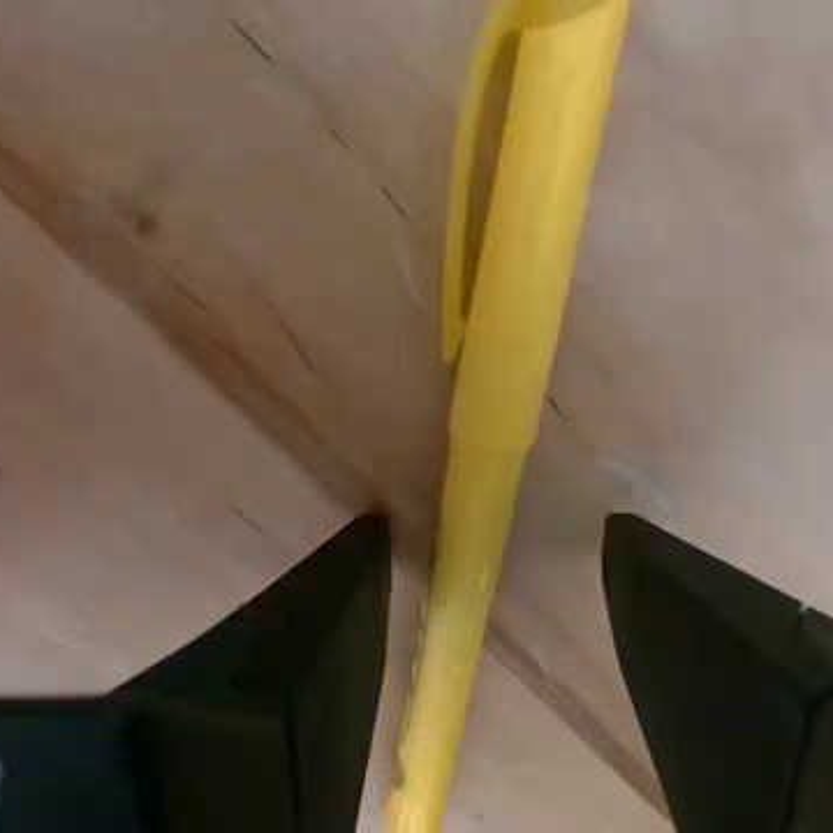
the yellow marker relative to the jaws, all three axes please
Use a full sentence.
Your fingertips get to the yellow marker if you move the hand 0.001m left, 0.033m up and 0.003m back.
